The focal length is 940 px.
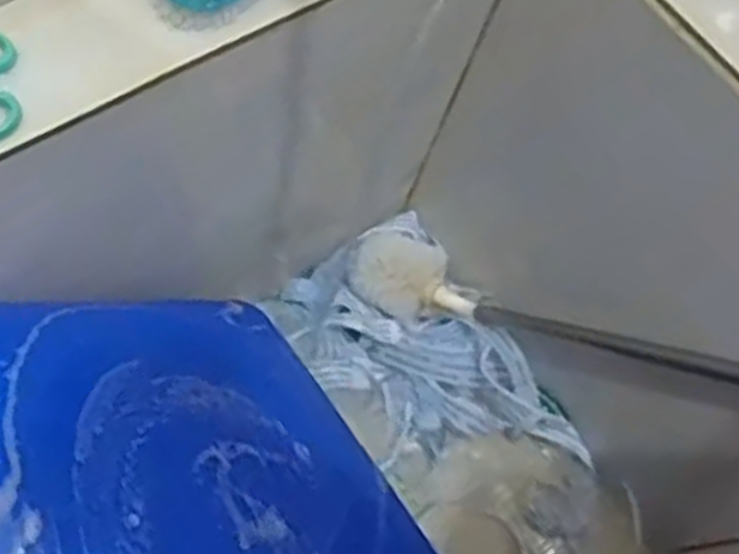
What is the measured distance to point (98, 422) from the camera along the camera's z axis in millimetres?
479

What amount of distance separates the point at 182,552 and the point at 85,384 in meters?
0.102

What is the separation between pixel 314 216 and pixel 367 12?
190 mm

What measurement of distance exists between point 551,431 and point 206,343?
347 millimetres

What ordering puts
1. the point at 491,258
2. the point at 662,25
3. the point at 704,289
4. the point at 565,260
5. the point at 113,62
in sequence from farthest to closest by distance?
the point at 491,258 → the point at 565,260 → the point at 704,289 → the point at 662,25 → the point at 113,62

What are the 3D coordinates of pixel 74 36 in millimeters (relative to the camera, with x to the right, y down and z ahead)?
(-161, -132, 491)

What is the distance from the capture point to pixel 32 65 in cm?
48.3

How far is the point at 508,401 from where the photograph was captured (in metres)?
0.832

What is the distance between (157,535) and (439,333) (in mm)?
434

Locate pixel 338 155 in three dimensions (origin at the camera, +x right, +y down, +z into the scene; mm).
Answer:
(-29, -112, 868)

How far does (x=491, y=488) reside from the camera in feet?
2.815

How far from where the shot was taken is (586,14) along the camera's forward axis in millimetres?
605

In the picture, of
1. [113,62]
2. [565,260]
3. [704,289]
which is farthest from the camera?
[565,260]

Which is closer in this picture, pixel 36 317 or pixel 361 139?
pixel 36 317

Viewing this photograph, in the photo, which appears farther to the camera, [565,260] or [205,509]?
[565,260]

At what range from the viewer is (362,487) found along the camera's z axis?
0.649 metres

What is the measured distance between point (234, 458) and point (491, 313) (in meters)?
0.344

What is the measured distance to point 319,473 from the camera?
0.613 m

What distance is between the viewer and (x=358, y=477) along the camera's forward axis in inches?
25.72

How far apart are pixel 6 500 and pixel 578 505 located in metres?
0.569

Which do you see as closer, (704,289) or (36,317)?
(36,317)

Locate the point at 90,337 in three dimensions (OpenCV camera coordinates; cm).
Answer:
(-15.9, 3.5, 52.7)

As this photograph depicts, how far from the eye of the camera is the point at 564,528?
0.856m
